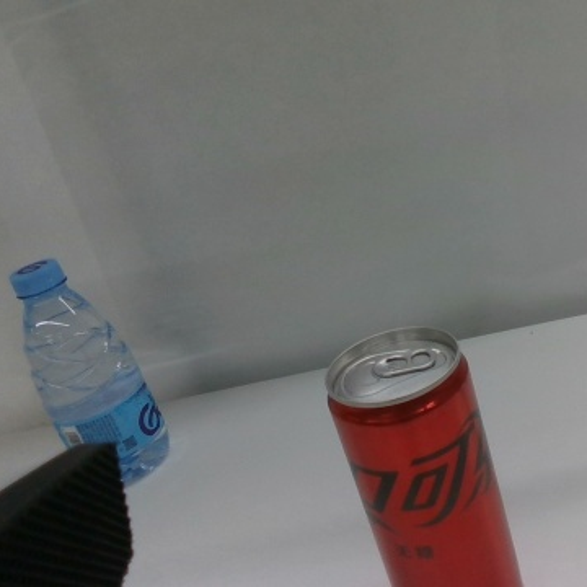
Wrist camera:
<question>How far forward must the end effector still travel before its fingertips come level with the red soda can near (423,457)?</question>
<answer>Approx. 12.5 centimeters.</answer>
